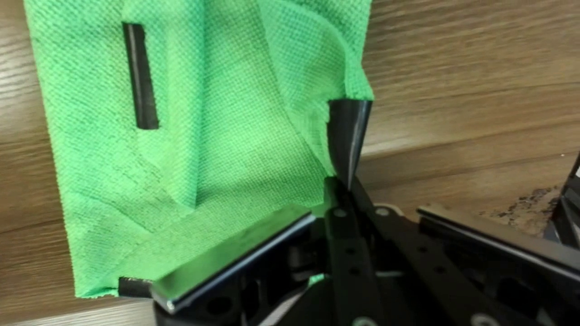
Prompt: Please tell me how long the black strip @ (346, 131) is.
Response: 34 millimeters

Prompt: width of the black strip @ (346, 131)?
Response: 14 millimeters

